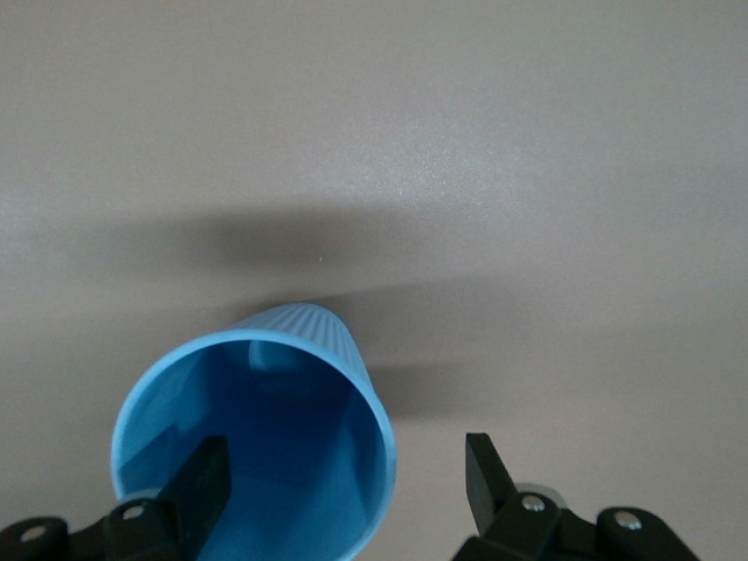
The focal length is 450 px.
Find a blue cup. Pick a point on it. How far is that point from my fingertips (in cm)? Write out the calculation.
Where the fingertips would meet: pixel (347, 447), depth ≈ 16.4 cm
Blue cup: pixel (278, 382), depth ≈ 23.7 cm
Forward = object depth − fingertip depth = 23.7 − 16.4 = 7.3 cm
Right of the fingertips ≈ -4.1 cm
Down from the fingertips ≈ -0.7 cm
Distance = √(forward² + right² + down²) = √(7.3² + (-4.1)² + (-0.7)²) = 8.4 cm
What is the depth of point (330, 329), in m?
0.184
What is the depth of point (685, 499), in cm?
25.7
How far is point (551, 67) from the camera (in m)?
0.219
